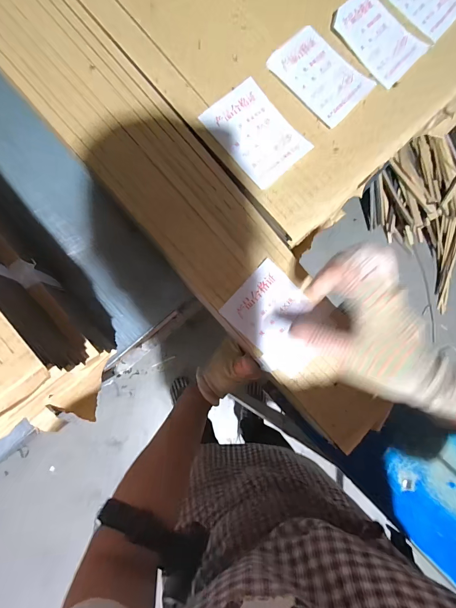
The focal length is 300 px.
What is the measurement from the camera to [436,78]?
14.71 inches

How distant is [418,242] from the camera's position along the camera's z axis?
4.785 feet

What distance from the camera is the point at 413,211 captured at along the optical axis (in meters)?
1.381

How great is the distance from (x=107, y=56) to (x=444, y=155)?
5.017 ft

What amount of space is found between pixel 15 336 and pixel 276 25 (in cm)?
42.0

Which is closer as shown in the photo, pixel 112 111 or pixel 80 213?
pixel 112 111

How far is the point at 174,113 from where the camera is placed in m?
0.323

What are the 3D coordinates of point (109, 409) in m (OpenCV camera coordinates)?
(-0.471, 0.416, 1.197)

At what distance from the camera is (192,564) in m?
0.342

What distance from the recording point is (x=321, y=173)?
0.338 metres

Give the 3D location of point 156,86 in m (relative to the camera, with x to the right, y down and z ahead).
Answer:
(-0.076, -0.233, 0.323)

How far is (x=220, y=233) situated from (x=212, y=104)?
144 mm

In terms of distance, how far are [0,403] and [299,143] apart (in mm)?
361

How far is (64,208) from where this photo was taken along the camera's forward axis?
38.5cm

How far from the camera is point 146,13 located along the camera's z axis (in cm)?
32.8

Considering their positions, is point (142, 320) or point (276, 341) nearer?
point (276, 341)

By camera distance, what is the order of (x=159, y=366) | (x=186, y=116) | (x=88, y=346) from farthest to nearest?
(x=159, y=366) > (x=186, y=116) > (x=88, y=346)

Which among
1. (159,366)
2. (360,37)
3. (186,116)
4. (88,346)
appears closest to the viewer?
(88,346)

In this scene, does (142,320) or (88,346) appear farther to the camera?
(142,320)

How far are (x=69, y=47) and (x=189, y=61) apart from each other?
4.88 inches

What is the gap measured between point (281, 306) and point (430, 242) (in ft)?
4.952

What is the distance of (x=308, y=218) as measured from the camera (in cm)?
33.1

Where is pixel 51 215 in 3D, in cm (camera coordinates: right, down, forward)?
(-22.1, -11.1, 37.8)
